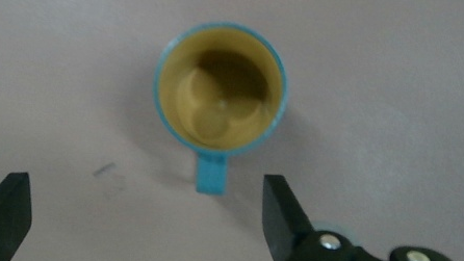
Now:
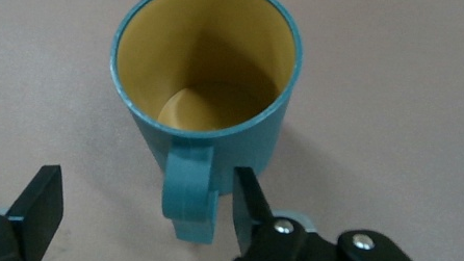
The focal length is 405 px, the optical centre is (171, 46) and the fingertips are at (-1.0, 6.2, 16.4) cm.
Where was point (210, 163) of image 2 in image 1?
[227, 164]
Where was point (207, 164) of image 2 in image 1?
[224, 165]
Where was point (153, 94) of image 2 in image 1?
[174, 81]
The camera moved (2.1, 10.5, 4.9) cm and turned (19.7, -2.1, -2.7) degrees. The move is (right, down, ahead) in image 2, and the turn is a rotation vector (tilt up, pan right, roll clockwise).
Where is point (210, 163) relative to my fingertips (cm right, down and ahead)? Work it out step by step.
Same point in image 1: (227, 164)
Lens distortion: small
With the camera's turn undone = (227, 164) rotated by (-19.7, 2.1, 2.7) degrees = (244, 345)
Disparity in y = 345 - 163 = 182 px
Pixels from centre = 345 - 46 = 299 px
Depth = (focal length * move down - pixels from centre * move ahead) / disparity = (405 * 10.5 - 299 * 4.9) / 182 = (4252.5 - 1465.1) / 182 = 2787.4 / 182 = 15.3 cm
Right of the camera = (x - centre x) * depth / focal length = (210 - 171) * 15.3 / 405 = 1.5 cm
Down from the camera = (y - centre y) * depth / focal length = (163 - 46) * 15.3 / 405 = 4.4 cm
From the fingertips = (right, down, depth) - fingertips = (1.5, 4.4, 15.3) - (-1.0, 6.2, 16.4) = (2.5, -1.8, -1.1) cm
If I closed now, would that point be between the fingertips? maybe
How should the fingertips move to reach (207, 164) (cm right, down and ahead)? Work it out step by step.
Same point in image 1: (224, 165)
Lens distortion: small
With the camera's turn undone = (224, 165) rotated by (-19.7, 2.1, 2.7) degrees = (240, 346)
Disparity in y = 346 - 164 = 182 px
Pixels from centre = 346 - 46 = 300 px
Depth = (focal length * move down - pixels from centre * move ahead) / disparity = (405 * 10.5 - 300 * 4.9) / 182 = (4252.5 - 1470) / 182 = 2782.5 / 182 = 15.3 cm
Right of the camera = (x - centre x) * depth / focal length = (207 - 171) * 15.3 / 405 = 1.4 cm
Down from the camera = (y - centre y) * depth / focal length = (164 - 46) * 15.3 / 405 = 4.5 cm
From the fingertips = (right, down, depth) - fingertips = (1.4, 4.5, 15.3) - (-1.0, 6.2, 16.4) = (2.4, -1.7, -1.1) cm
If I closed now, would that point be between the fingertips? maybe
